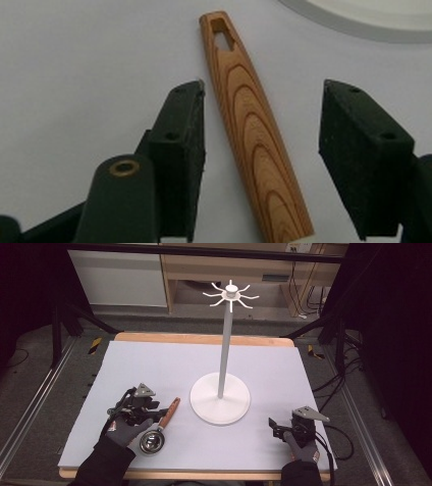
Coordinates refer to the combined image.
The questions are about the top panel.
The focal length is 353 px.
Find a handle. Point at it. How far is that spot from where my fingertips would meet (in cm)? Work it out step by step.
Where the fingertips would meet: at (256, 112), depth: about 11.4 cm
Handle: at (251, 138), depth: about 15.0 cm
Forward = object depth - fingertip depth = 15.0 - 11.4 = 3.6 cm
Right of the fingertips: about 0.1 cm
Down from the fingertips: about 1.4 cm
Distance = sqrt(forward^2 + right^2 + down^2) = sqrt(3.6^2 + 0.1^2 + 1.4^2) = 3.9 cm
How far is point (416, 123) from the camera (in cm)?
17.7
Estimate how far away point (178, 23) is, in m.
0.195
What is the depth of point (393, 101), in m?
0.182
